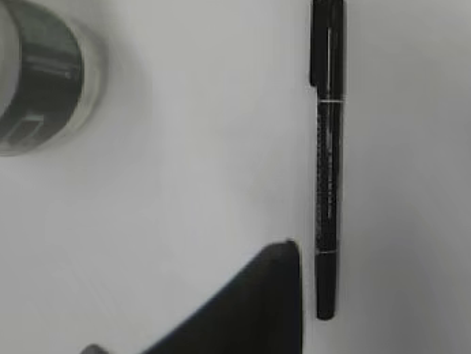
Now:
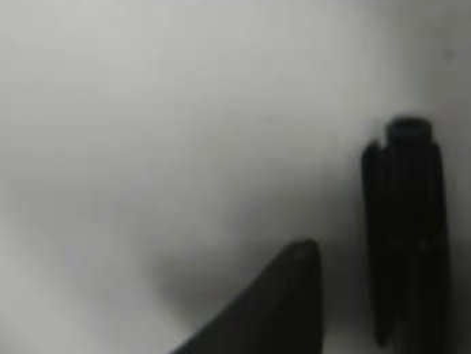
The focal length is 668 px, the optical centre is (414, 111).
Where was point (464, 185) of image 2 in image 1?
[350, 16]
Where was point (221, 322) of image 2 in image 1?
on the gripper
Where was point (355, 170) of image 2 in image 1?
[307, 4]
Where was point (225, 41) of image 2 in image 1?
out of view
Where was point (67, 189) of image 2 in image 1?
out of view
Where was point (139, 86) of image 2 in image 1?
out of view
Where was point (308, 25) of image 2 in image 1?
out of view
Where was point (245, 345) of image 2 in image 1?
on the gripper
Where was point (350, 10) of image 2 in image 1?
out of view
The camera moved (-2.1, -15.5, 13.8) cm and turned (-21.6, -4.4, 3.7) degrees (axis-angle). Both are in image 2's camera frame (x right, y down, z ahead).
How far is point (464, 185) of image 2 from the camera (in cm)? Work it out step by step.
Same point in image 1: (350, 16)
Lens distortion: small
Without the rotation = (350, 16) rotated by (21.6, 4.4, -3.7) degrees = (381, -265)
Parallax in y = -265 - 185 = -450 px
Pixels from centre = -265 - 111 = -376 px
Depth = (focal length * move down - pixels from centre * move ahead) / parallax = (668 * (-15.5) - (-376) * 13.8) / (-450) = (-10354 - (-5188.8)) / (-450) = -5165.2 / (-450) = 11.5 cm
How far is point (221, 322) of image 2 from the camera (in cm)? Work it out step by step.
Same point in image 1: it moves with the camera, so can't triangulate
Depth ≈ 8.9 cm
